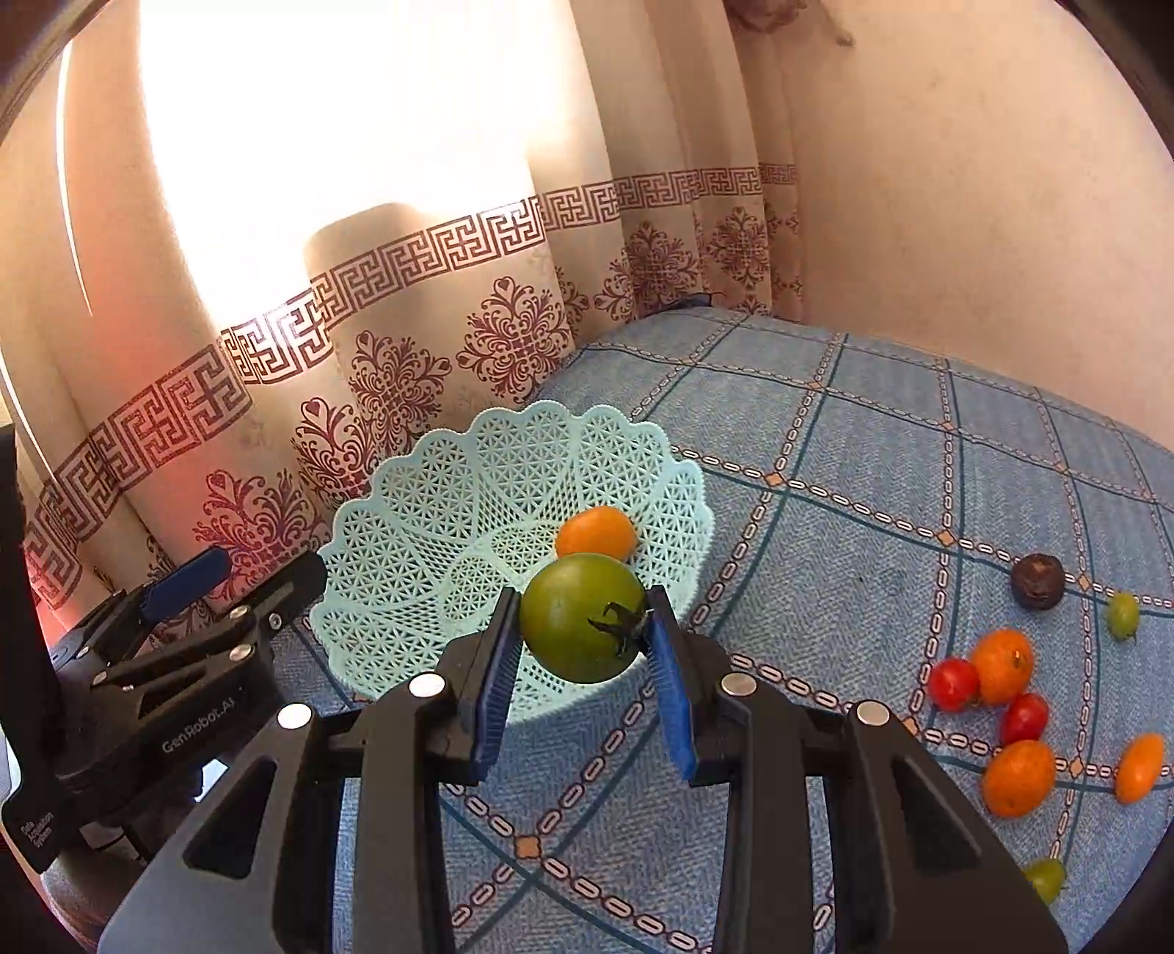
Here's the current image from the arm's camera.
Could you tell me the width of the round green tomato located at (580,614)? Answer in inches. Leave out the unit.
=> 1.2
